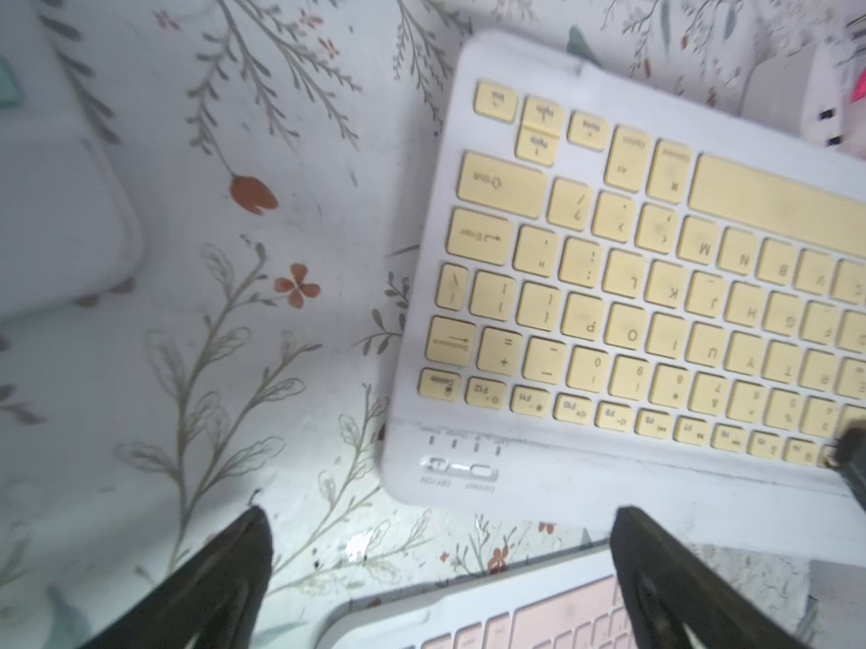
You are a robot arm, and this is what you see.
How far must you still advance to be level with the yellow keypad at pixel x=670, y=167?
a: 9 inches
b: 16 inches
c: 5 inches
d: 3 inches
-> d
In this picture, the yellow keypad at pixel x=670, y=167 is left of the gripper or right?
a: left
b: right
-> b
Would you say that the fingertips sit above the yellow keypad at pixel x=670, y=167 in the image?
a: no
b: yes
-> a
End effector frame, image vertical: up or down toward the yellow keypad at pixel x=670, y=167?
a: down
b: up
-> b
